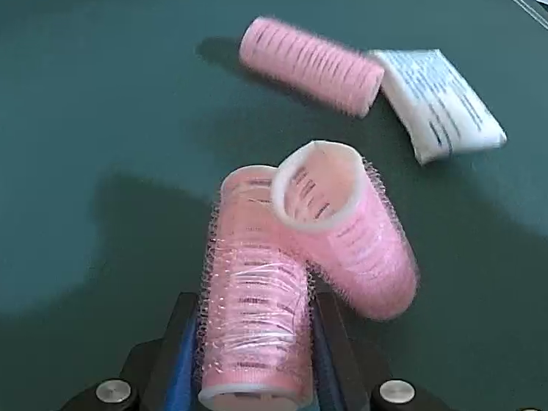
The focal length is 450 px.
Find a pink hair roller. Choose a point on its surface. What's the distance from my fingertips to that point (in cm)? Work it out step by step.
Where the fingertips would meet: at (253, 306), depth ≈ 13.1 cm
Pink hair roller: at (341, 77), depth ≈ 21.0 cm
Forward = object depth - fingertip depth = 21.0 - 13.1 = 7.9 cm
Right of the fingertips ≈ 4.2 cm
Down from the fingertips ≈ -8.8 cm
Total distance = √(forward² + right² + down²) = √(7.9² + 4.2² + (-8.8)²) = 12.5 cm
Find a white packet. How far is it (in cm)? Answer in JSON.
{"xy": [438, 107], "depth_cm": 21.3}
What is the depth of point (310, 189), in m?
0.11
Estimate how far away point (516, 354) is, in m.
0.15
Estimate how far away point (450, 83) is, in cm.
22.6
